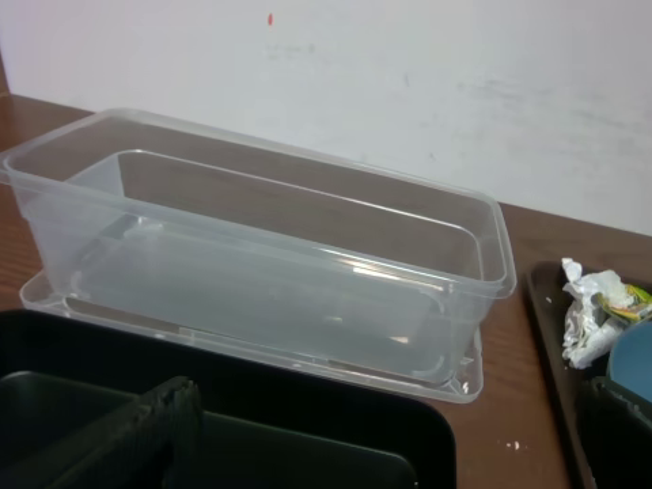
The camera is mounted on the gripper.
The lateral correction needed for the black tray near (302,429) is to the left.
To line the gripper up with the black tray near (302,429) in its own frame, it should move 0.05 meters left and 0.14 meters down.
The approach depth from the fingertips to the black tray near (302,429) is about 0.11 meters.
